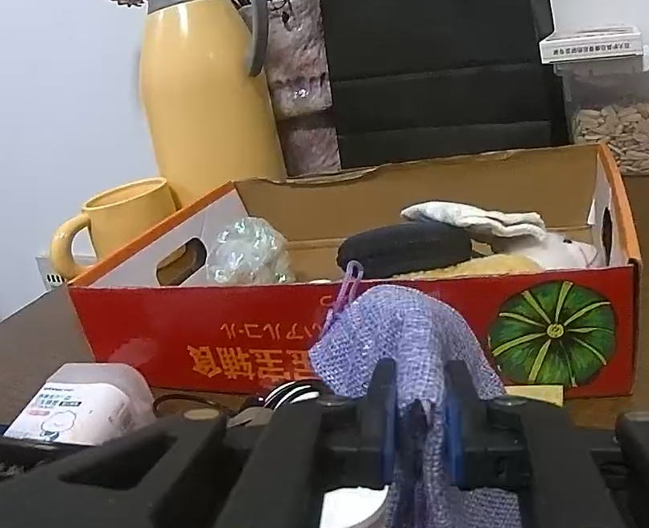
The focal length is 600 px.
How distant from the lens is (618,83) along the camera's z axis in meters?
0.51

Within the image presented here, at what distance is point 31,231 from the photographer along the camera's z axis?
135.5 centimetres

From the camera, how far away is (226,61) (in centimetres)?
58.5

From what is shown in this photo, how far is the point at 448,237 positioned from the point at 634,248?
10.0cm

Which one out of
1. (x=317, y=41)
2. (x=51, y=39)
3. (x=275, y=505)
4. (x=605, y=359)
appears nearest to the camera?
(x=275, y=505)

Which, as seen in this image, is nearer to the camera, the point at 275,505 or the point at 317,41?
the point at 275,505

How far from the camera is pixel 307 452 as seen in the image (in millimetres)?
78

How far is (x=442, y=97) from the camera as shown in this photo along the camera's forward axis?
24.43 inches

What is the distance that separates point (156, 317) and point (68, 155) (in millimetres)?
976

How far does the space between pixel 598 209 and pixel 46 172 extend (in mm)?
1181

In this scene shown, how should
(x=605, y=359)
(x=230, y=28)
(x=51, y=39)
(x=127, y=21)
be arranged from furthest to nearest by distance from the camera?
(x=51, y=39)
(x=127, y=21)
(x=230, y=28)
(x=605, y=359)

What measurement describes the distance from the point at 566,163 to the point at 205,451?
41.4 cm

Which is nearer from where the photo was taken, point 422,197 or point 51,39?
point 422,197

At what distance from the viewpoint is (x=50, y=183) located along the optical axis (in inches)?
48.74

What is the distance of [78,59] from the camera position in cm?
104.8

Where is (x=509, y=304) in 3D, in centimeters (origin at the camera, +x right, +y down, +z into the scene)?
(8.0, 1.8, 25.3)

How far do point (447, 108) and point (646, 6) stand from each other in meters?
0.26

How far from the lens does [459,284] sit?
257 mm

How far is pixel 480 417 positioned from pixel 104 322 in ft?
1.01

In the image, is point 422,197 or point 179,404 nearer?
point 179,404

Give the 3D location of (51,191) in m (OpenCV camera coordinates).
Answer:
(-0.616, -0.151, 1.247)

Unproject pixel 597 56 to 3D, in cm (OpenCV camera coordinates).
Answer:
(24.1, -18.7, 47.6)

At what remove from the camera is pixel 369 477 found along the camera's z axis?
0.287 feet
